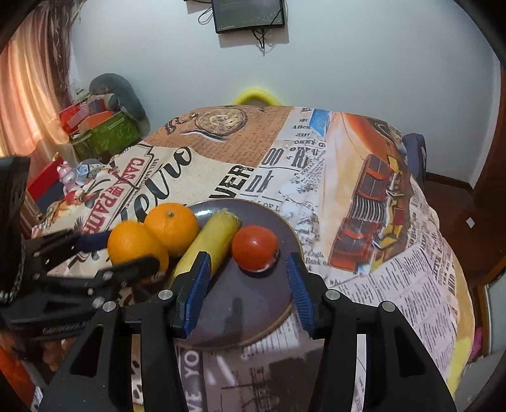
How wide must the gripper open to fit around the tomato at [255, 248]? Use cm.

I'd put it at 4.7 centimeters.

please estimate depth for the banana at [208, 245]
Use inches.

The banana at [208, 245] sits about 7.7 inches away.

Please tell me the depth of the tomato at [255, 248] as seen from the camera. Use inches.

Estimated at 7.0 inches.

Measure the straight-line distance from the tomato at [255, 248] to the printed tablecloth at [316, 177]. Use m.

Just about 0.180 meters.

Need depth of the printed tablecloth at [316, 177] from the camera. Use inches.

Estimated at 11.7 inches.

